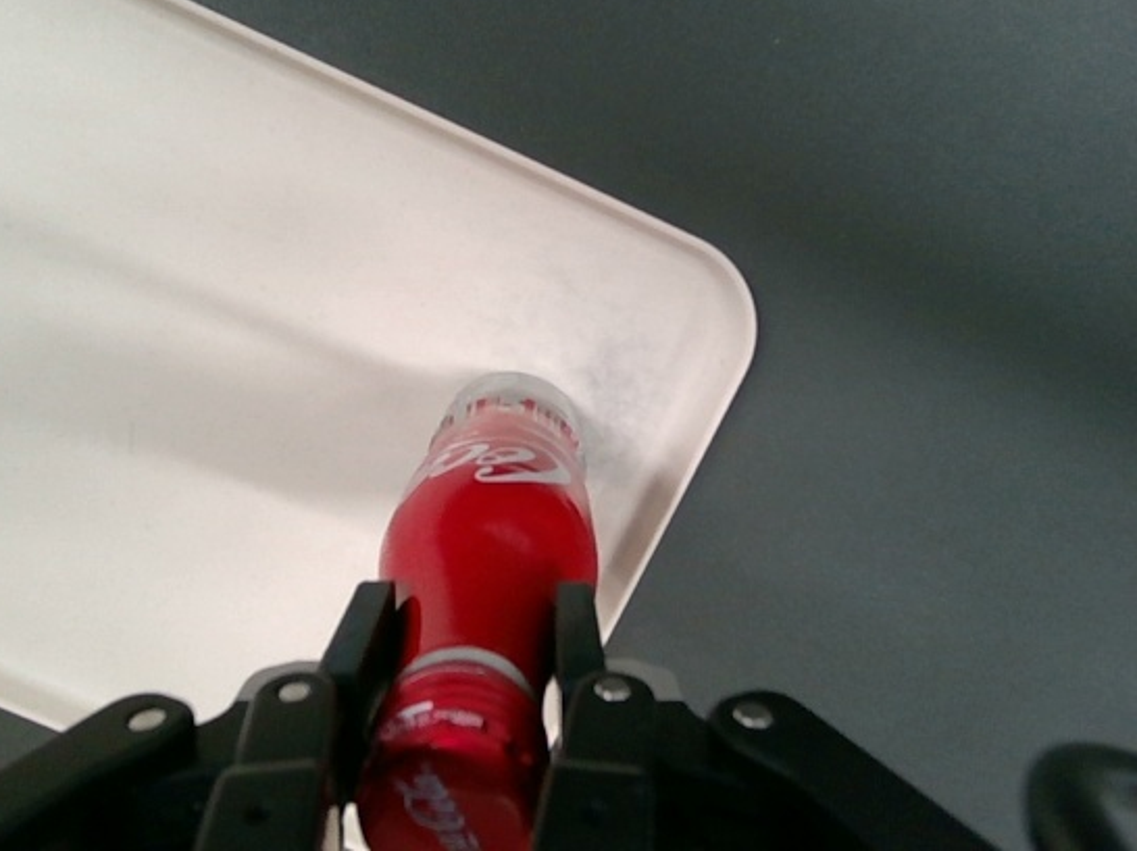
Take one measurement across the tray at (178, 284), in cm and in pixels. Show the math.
Physical size: about 27.2 cm
Opposite edges: (12, 709), (315, 62)
Size in the image = sqrt((315 - 12)^2 + (709 - 62)^2) = 714 px
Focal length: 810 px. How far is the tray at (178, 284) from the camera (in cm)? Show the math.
Distance = focal length * physical size / size in the image = 810 * 27.2 / 714 = 30.9 cm
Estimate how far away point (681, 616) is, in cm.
30.6
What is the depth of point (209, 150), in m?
0.276
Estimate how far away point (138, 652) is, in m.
0.306
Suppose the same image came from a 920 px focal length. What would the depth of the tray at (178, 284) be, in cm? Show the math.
Distance = focal length * physical size / size in the image = 920 * 27.2 / 714 = 35.0 cm
